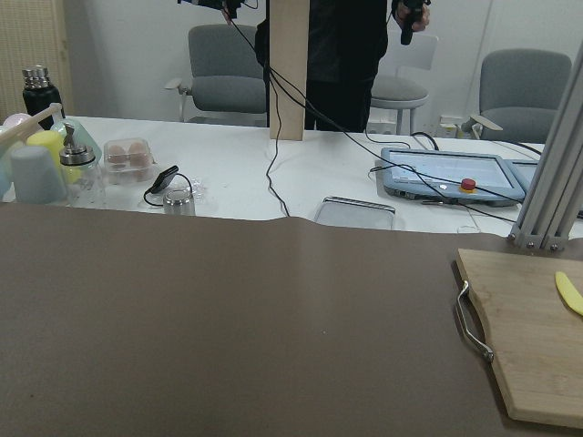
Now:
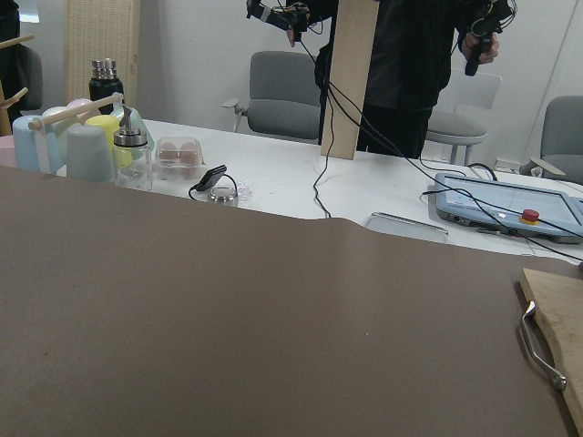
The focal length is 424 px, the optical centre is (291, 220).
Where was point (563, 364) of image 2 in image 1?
[491, 338]
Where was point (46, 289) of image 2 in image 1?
[19, 331]
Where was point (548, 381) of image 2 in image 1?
[480, 354]
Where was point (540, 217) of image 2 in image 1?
[477, 184]
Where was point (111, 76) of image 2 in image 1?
[45, 84]
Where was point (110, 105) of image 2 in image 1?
[49, 117]
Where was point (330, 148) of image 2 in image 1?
[278, 131]
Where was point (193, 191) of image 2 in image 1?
[148, 195]
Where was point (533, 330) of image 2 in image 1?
[467, 307]
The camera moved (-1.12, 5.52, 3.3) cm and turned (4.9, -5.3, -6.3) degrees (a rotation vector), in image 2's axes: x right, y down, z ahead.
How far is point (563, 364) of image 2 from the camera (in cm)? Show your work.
Match in image 1: (491, 338)
Lens distortion: small
With the camera's turn undone = (491, 338) rotated by (-4.9, 5.3, 6.3) degrees = (531, 411)
Shift in y = 411 - 364 = 47 px
Pixels from centre = 411 - 220 = 191 px
Depth = (focal length × move down - pixels from centre × move ahead) / shift = (424 × 5.52 - 191 × 3.3) / 47 = (2340.48 - 630.3) / 47 = 1710.18 / 47 = 36.4 cm
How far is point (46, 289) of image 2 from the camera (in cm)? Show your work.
Match in image 1: (19, 331)
Lens distortion: small
With the camera's turn undone = (19, 331) rotated by (-4.9, 5.3, 6.3) degrees = (54, 336)
Shift in y = 336 - 289 = 47 px
Pixels from centre = 336 - 220 = 116 px
Depth = (focal length × move down - pixels from centre × move ahead) / shift = (424 × 5.52 - 116 × 3.3) / 47 = (2340.48 - 382.8) / 47 = 1957.68 / 47 = 41.7 cm
